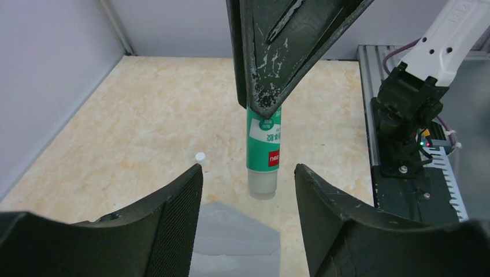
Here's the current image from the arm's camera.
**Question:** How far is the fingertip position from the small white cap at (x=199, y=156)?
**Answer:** 36.0 cm.

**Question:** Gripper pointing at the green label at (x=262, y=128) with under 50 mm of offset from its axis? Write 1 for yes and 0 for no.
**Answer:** 1

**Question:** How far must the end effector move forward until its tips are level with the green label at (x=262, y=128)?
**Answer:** 0.7 cm.

